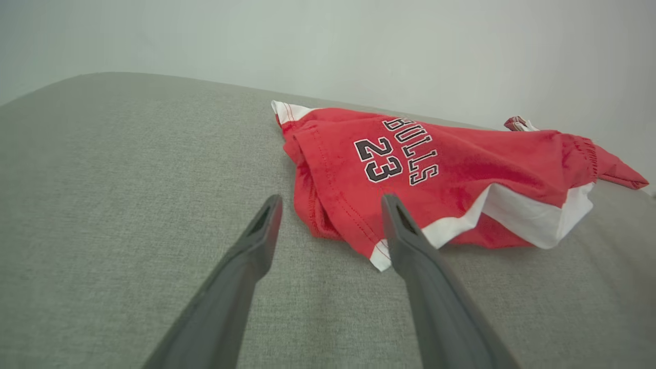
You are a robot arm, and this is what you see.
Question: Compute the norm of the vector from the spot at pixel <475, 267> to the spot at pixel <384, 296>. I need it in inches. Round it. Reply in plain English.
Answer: Just about 3 inches.

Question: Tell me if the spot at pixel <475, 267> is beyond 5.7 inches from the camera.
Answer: Yes.

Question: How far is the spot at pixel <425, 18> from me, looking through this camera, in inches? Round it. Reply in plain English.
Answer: 20 inches.

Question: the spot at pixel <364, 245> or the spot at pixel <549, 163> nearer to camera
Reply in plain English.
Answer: The nearer one is the spot at pixel <364, 245>.

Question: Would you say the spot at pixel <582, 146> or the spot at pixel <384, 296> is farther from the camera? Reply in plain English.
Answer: The spot at pixel <582, 146>, I'd say.

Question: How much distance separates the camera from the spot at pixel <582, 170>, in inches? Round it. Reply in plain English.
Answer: Its depth is about 8 inches.

